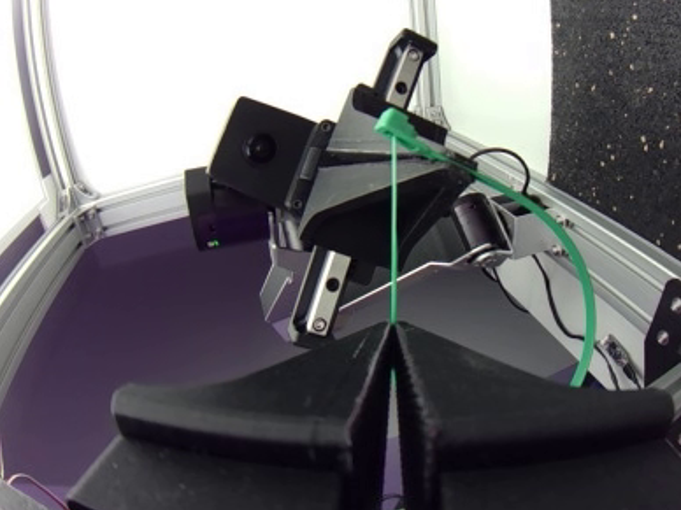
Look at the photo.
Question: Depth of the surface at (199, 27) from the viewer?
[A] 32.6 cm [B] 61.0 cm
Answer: [B] 61.0 cm

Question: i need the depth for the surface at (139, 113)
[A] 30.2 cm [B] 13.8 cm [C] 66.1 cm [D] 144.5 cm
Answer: [C] 66.1 cm

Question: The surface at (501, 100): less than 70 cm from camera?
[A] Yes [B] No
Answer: [A] Yes

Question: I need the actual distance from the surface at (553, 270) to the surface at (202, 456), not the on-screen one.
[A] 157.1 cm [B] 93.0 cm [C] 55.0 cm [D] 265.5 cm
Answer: [C] 55.0 cm

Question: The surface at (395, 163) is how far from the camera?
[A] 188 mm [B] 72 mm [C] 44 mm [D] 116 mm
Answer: [D] 116 mm

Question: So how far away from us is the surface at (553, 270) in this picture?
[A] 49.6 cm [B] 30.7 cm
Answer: [A] 49.6 cm

